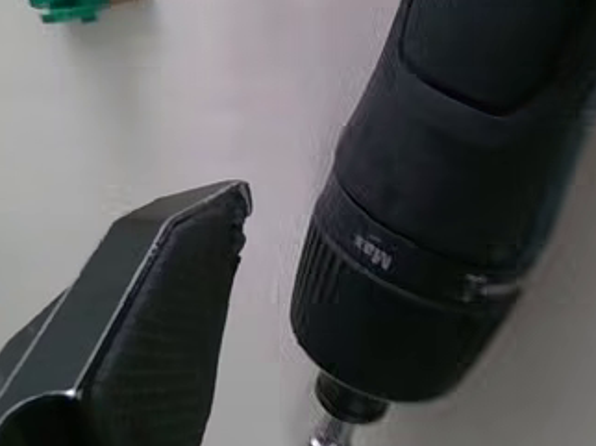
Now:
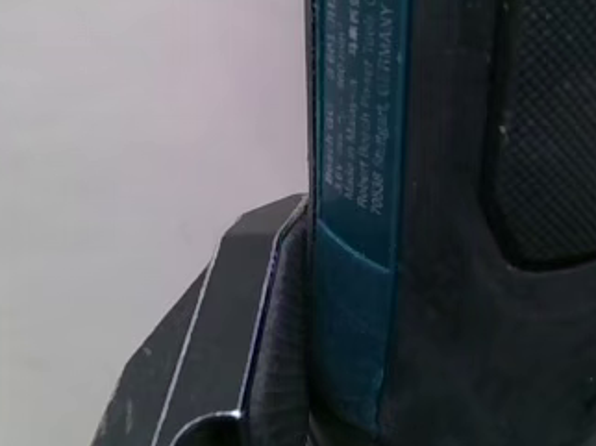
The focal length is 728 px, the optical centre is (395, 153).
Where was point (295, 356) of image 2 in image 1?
on the gripper
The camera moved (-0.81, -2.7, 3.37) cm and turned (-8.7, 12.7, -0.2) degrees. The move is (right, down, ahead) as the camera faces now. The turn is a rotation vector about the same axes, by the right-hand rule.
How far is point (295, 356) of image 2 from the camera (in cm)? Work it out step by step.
Match in image 1: it moves with the camera, so can't triangulate
Depth by eye ≈ 7.7 cm
